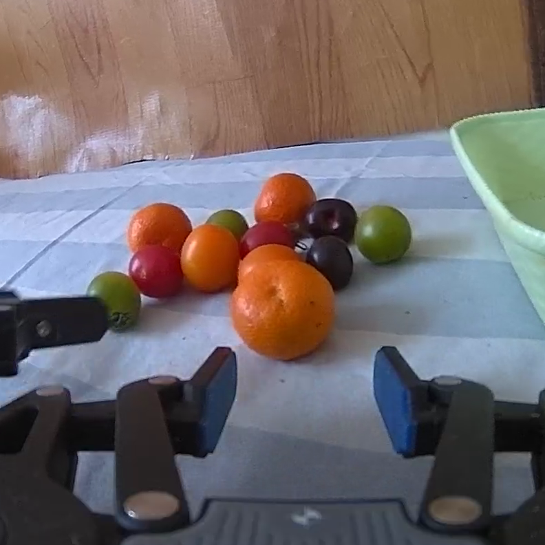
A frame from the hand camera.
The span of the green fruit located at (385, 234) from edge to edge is 1 in.
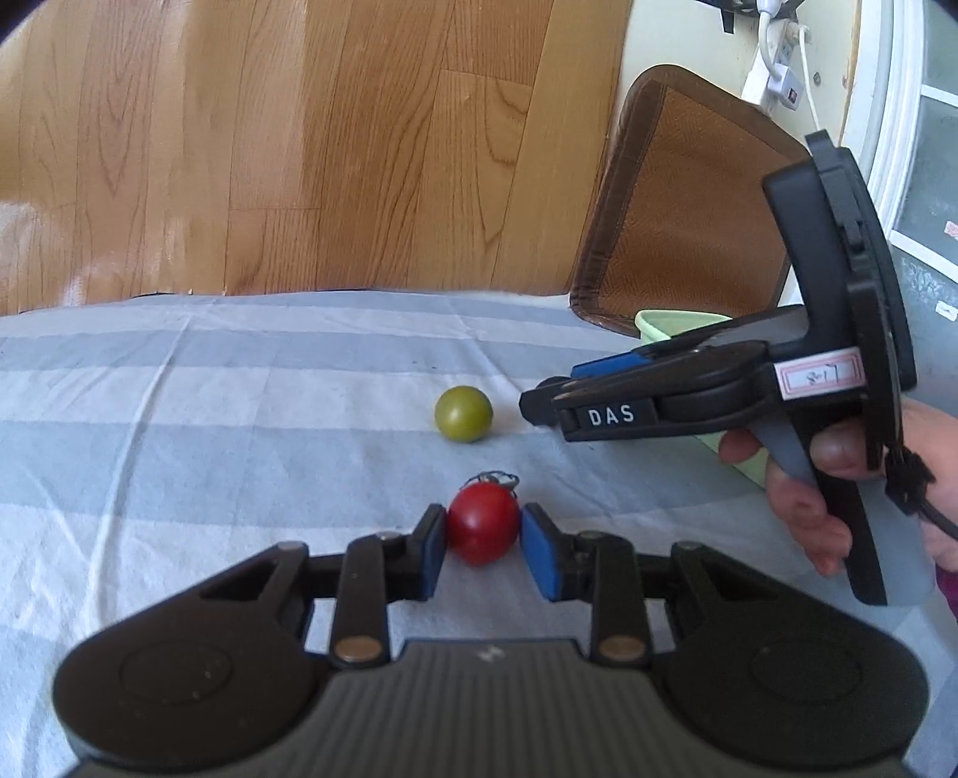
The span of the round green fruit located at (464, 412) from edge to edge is 1 in.
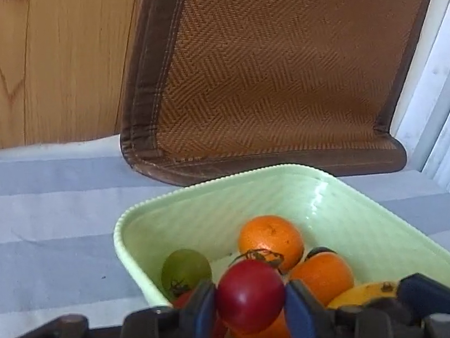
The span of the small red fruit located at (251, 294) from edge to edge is 1 in.
